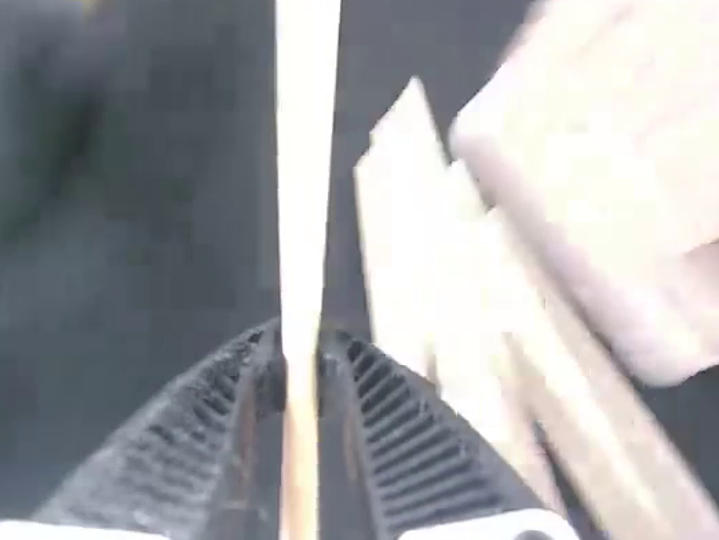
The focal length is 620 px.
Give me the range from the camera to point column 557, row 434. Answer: I'd say 23.5 cm.
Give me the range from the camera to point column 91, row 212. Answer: I'd say 23.7 cm.
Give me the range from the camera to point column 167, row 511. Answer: I'd say 8.2 cm.
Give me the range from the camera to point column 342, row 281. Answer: I'd say 24.3 cm.
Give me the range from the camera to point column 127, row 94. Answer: I'd say 24.9 cm.
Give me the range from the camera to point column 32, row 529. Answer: I'd say 7.5 cm.
